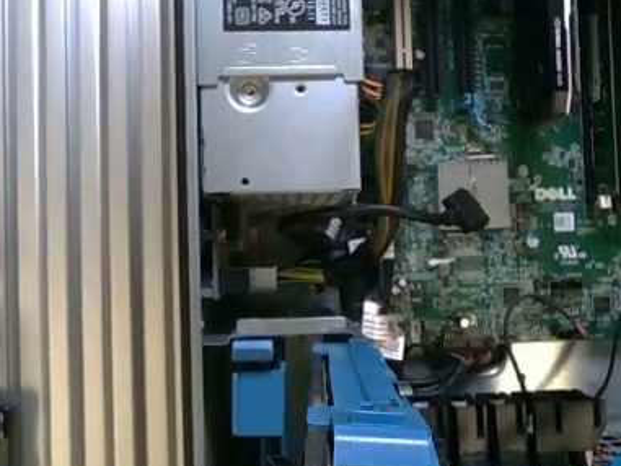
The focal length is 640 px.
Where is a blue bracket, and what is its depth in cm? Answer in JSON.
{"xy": [259, 369], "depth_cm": 26.1}
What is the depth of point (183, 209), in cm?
25.0
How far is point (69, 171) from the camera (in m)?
0.421
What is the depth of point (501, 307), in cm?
40.6
